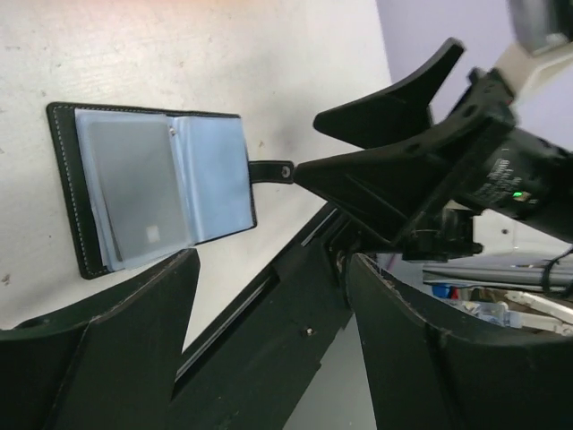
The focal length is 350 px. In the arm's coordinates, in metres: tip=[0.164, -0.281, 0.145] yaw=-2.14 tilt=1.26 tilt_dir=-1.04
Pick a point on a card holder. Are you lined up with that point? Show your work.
Card holder: pixel (158, 181)
Going straight down, the gripper lands at: (121, 258)
Gap right in the image ≈ 0.020 m
Gap up in the image ≈ 0.053 m
Image right, in the arm's axes = (cos(yaw), sin(yaw)) = (cos(-2.14), sin(-2.14)) = (-0.539, -0.842)
Image up, in the arm's axes = (-sin(yaw), cos(yaw)) = (0.842, -0.539)
Move = gap right × image right + gap up × image up = 0.020 × (-0.539, -0.842) + 0.053 × (0.842, -0.539) = (0.034, -0.045) m
Target = tip + move = (0.164, -0.281) + (0.034, -0.045) = (0.198, -0.326) m
Length of the move = √(0.034² + (-0.045)²) = 0.056 m
Lined up (within 0.02 m)? 0.056 ≥ 0.02, so no
